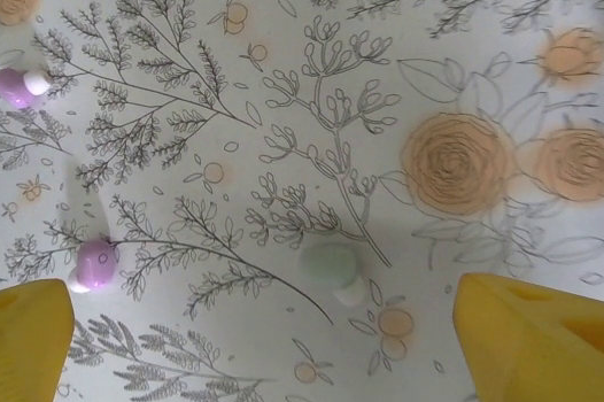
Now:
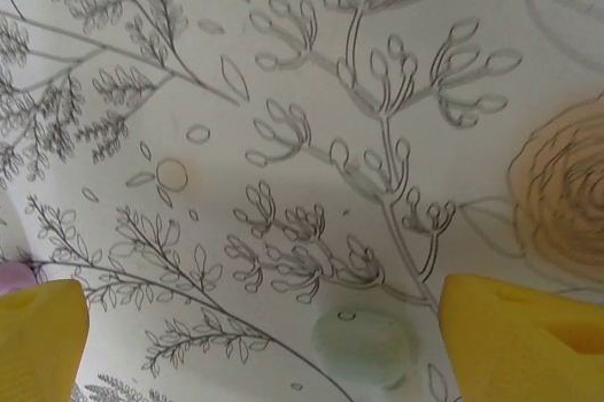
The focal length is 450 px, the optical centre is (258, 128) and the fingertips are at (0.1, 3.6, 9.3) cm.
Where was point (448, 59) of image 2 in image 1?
[366, 98]
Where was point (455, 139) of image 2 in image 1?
[373, 140]
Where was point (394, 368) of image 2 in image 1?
[348, 275]
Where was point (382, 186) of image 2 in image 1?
[337, 170]
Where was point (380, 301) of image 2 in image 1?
[339, 240]
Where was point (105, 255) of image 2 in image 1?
[164, 231]
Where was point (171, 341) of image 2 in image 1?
[206, 289]
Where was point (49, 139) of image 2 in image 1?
[134, 156]
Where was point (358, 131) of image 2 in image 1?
[322, 139]
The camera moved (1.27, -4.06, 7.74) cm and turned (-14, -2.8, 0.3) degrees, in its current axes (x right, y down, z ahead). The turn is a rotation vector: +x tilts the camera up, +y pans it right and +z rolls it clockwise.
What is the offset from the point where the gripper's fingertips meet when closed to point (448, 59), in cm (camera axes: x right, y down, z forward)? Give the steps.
In image 1: (366, 98)
Lens distortion: small
With the camera's turn undone = (366, 98) rotated by (14, 2.8, -0.3) degrees = (395, -19)
Shift in y = -19 − 59 = -78 px
Pixels from centre = -19 − 128 = -147 px
Depth = (focal length × move down − pixels from centre × move ahead) / shift = (450 × (-4.06) − (-147) × 7.74) / (-78) = (-1827 − (-1137.78)) / (-78) = -689.22 / (-78) = 8.8 cm
Right of the camera = (x − centre x) × depth / focal length = (448 − 258) × 8.8 / 450 = 3.7 cm
Down from the camera = (y − centre y) × depth / focal length = (59 − 128) × 8.8 / 450 = -1.3 cm
Offset = (right, down, depth) − fingertips = (3.7, -1.3, 8.8) − (0.1, 3.6, 9.3) = (3.6, -4.9, -0.5) cm
Between the fingers? no
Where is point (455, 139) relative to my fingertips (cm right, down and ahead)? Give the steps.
In image 1: (373, 140)
Lens distortion: small
With the camera's turn undone = (373, 140) rotated by (14, 2.8, -0.3) degrees = (400, 27)
Shift in y = 27 − 139 = -112 px
Pixels from centre = 27 − 128 = -101 px
Depth = (focal length × move down − pixels from centre × move ahead) / shift = (450 × (-4.06) − (-101) × 7.74) / (-112) = (-1827 − (-781.74)) / (-112) = -1045.26 / (-112) = 9.3 cm
Right of the camera = (x − centre x) × depth / focal length = (455 − 258) × 9.3 / 450 = 4.1 cm
Down from the camera = (y − centre y) × depth / focal length = (139 − 128) × 9.3 / 450 = 0.2 cm
Offset = (right, down, depth) − fingertips = (4.1, 0.2, 9.3) − (0.1, 3.6, 9.3) = (4.0, -3.4, 0.0) cm
Between the fingers? no
